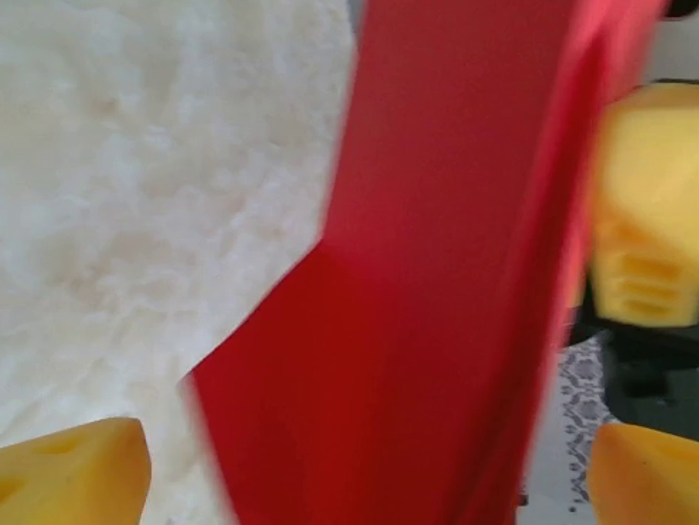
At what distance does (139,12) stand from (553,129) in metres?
0.293

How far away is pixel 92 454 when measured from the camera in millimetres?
80

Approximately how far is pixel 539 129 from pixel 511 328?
29 millimetres

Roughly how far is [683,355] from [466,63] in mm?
187

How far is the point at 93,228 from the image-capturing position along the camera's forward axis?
26.7 centimetres

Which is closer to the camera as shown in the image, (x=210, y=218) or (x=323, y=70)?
(x=210, y=218)

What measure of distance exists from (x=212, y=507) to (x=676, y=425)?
0.251 metres

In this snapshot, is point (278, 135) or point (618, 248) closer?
point (618, 248)

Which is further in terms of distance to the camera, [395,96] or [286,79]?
[286,79]

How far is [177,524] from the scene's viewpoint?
0.306 meters

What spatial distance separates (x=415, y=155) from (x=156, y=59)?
0.262m

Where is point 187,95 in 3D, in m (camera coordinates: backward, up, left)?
(-0.338, 0.101, 0.097)

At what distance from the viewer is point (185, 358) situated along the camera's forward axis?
32.0 cm

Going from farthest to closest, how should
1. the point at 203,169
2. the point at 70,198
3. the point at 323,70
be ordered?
the point at 323,70 → the point at 203,169 → the point at 70,198

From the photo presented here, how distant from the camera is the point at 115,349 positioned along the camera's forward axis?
275 mm

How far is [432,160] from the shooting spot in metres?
0.097

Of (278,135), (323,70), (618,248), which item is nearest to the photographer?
(618,248)

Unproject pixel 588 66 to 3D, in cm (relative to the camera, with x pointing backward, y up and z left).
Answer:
(-7.3, 2.6, -3.2)

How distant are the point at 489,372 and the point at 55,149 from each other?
23.5 cm

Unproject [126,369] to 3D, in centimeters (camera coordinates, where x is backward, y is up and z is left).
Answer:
(-28.1, -5.3, 10.9)

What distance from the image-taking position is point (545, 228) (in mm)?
79

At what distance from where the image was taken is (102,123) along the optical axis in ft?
0.903

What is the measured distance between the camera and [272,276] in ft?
1.355
